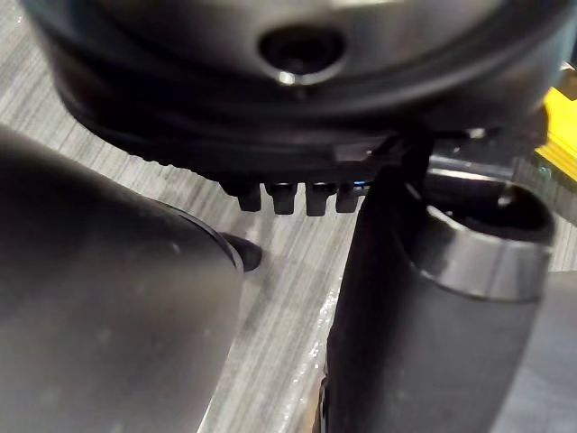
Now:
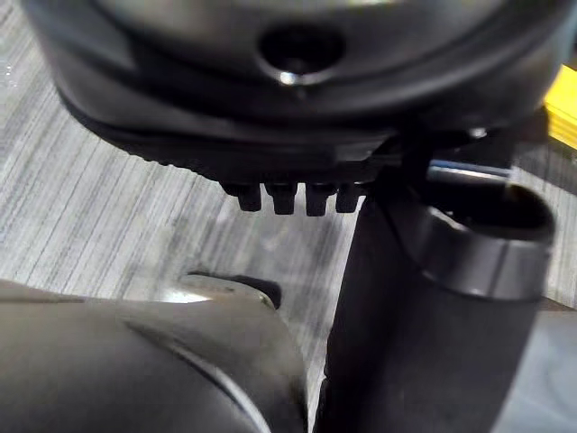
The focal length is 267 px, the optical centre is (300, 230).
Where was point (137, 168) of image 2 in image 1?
hidden
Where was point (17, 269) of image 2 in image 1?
hidden
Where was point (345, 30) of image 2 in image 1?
on the gripper
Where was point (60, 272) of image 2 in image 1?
hidden
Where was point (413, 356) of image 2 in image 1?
on the gripper
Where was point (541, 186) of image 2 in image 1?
hidden
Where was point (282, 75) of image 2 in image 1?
moved
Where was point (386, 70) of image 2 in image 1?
on the gripper
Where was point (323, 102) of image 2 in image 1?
on the gripper
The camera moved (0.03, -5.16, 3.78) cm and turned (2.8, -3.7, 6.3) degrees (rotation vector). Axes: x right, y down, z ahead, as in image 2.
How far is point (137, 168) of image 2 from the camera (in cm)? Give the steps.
In image 1: hidden, so can't triangulate
Estimated depth ≈ 54.4 cm
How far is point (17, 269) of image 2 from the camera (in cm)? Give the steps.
In image 1: hidden, so can't triangulate
Estimated depth ≈ 50.3 cm
